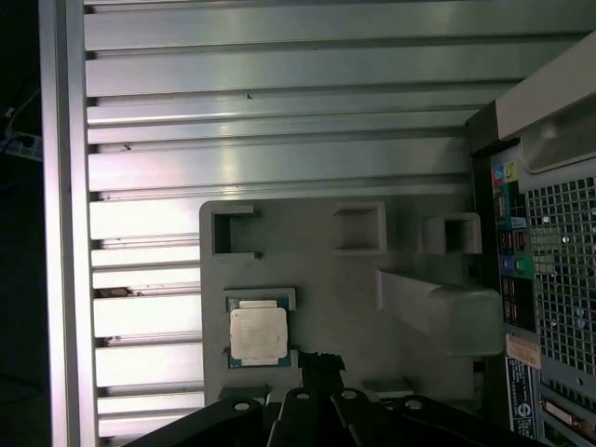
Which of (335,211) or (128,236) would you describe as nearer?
(335,211)

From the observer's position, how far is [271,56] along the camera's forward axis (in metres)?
0.309

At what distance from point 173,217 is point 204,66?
12.9cm

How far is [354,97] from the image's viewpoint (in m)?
0.309

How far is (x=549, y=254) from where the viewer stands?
23.3 centimetres

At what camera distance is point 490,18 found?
1.027 feet

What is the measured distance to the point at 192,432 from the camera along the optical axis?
0.092 meters

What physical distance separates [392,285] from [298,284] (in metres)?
0.075

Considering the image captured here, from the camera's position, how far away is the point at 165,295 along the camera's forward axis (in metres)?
0.299

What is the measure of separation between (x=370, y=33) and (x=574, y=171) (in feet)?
0.635

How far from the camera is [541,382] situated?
27.3cm

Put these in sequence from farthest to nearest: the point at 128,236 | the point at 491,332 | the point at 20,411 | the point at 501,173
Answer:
the point at 20,411 > the point at 128,236 > the point at 501,173 > the point at 491,332

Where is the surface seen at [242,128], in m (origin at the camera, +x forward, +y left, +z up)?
(0.306, 0.045, 0.083)

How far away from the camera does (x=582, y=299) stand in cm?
21.0

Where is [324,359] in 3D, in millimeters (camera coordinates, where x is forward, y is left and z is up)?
(156, -12, -55)

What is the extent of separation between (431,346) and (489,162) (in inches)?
6.09

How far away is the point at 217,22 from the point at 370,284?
252mm

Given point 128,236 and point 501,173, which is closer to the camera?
point 501,173

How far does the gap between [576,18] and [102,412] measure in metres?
0.517

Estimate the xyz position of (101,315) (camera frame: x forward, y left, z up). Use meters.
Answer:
(0.297, 0.158, -0.070)

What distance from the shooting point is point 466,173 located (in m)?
0.308

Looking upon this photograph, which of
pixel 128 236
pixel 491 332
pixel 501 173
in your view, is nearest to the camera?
pixel 491 332

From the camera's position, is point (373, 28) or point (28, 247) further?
point (28, 247)
